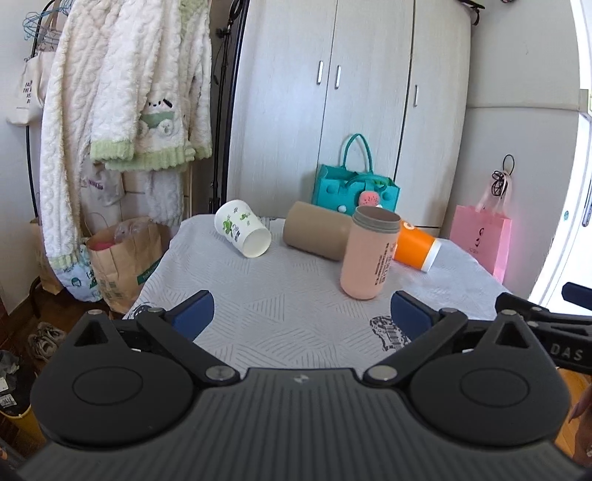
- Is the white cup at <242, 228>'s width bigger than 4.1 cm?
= Yes
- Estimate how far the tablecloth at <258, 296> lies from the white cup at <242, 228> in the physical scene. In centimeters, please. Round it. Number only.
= 11
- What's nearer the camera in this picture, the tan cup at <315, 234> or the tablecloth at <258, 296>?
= tablecloth
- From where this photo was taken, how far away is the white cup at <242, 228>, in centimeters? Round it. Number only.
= 40
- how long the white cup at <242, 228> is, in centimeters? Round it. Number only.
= 10
